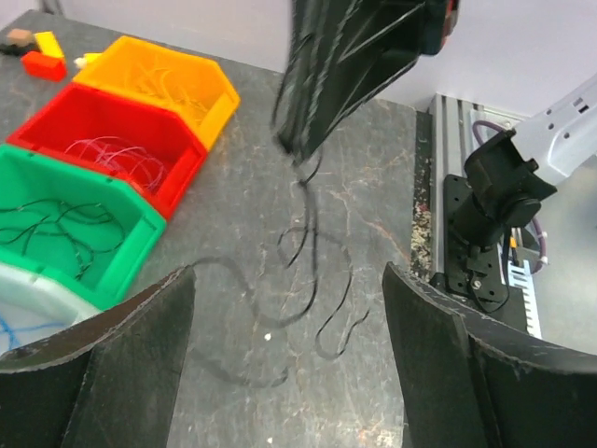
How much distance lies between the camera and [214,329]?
418mm

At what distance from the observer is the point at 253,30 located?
70.1 centimetres

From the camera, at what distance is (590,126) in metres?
0.372

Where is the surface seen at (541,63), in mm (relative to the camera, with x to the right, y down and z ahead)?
(399, -263, 657)

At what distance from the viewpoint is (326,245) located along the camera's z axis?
1.653 ft

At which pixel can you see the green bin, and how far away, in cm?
(126, 247), 40.6 cm

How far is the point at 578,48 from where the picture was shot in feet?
2.055

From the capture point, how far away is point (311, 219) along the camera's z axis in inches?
20.63

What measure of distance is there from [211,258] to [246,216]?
0.075 meters

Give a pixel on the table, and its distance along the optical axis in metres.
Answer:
[247, 215], 0.512 metres

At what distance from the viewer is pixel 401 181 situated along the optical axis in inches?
23.28

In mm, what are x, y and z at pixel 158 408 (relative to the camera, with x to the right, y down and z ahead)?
(-38, 50, 107)

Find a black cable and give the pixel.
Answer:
(308, 215)

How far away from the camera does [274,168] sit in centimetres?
56.6

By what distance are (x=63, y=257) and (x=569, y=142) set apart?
0.531 metres

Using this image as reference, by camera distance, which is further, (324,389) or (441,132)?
(441,132)

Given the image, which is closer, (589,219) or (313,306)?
(313,306)

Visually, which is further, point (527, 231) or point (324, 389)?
point (527, 231)

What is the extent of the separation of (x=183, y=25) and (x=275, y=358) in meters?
0.612

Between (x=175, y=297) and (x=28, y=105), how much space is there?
593 millimetres
